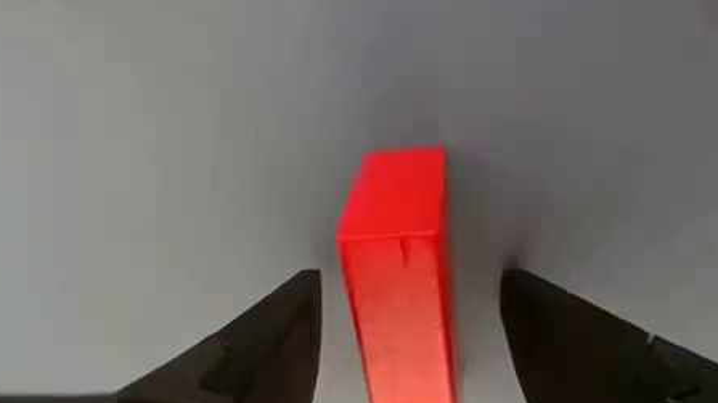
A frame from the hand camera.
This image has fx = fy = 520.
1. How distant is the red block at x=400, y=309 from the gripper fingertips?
0.026 m
